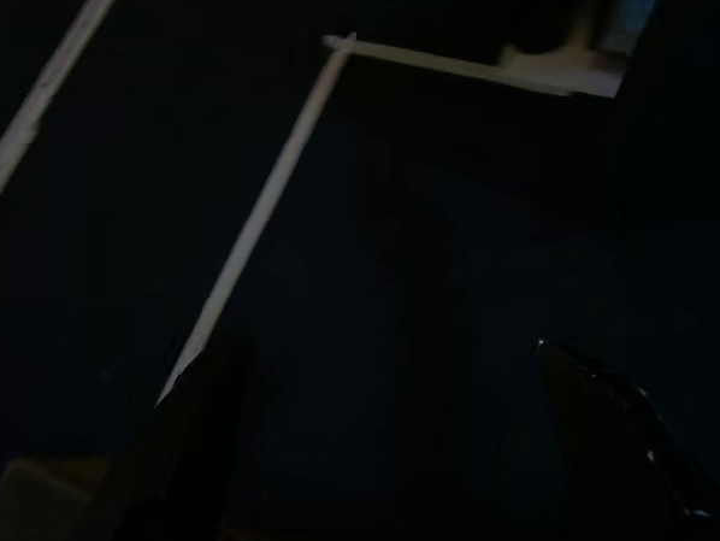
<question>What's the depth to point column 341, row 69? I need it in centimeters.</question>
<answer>Roughly 88.4 cm.</answer>
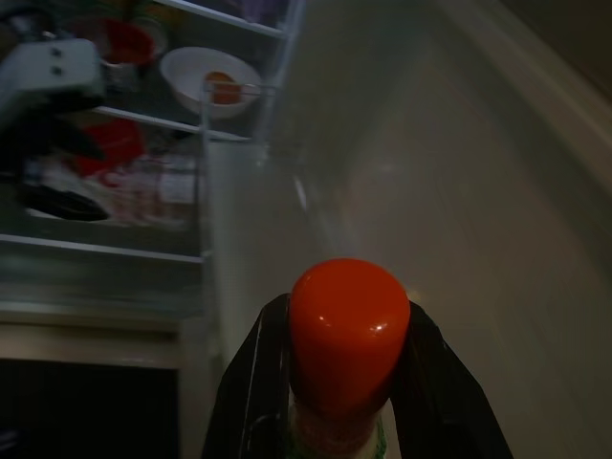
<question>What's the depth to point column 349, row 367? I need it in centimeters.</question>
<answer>Roughly 7.4 cm.</answer>
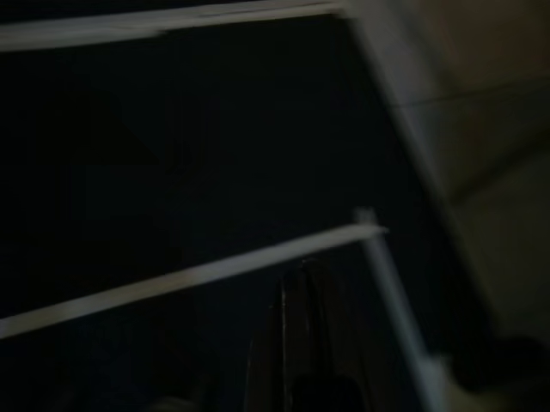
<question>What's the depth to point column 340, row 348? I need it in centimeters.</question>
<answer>Roughly 7.4 cm.</answer>
